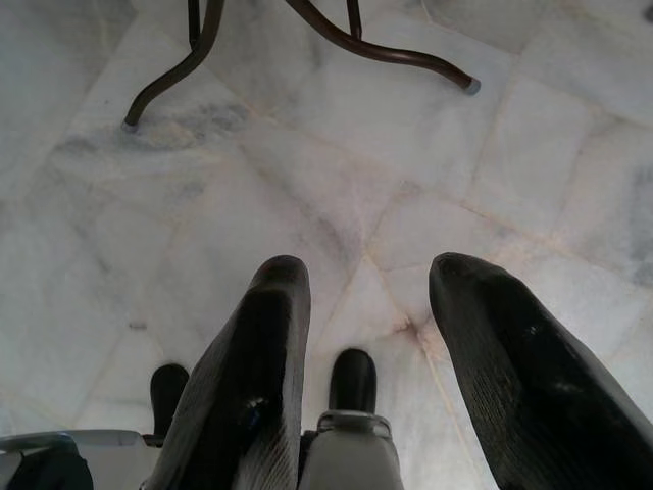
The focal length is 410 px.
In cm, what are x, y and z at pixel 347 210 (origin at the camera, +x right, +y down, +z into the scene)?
(3.5, -5.3, 70.0)

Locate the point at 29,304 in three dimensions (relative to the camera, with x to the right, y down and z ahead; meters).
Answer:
(-0.532, 0.111, 0.732)

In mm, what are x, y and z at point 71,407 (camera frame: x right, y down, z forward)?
(-427, 277, 687)

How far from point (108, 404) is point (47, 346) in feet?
0.509

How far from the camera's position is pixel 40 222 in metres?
0.765

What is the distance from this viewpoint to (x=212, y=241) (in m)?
0.715

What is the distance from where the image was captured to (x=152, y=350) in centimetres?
68.9

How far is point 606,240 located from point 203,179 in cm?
68.1

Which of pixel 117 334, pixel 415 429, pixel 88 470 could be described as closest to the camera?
pixel 88 470

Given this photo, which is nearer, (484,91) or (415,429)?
(415,429)

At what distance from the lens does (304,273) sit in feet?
0.305

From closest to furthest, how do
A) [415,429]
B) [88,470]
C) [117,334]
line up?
[88,470], [415,429], [117,334]

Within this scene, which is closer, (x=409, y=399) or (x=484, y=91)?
(x=409, y=399)

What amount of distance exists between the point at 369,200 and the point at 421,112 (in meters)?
0.184

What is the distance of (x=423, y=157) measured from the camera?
0.704m

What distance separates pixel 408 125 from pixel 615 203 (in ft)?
1.174

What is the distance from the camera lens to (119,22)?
86.0 cm

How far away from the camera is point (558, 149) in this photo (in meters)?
0.687

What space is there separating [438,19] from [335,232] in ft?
1.447

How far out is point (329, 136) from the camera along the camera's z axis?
2.396ft

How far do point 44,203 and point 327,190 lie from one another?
0.538 m

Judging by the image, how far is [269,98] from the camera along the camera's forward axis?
757 mm
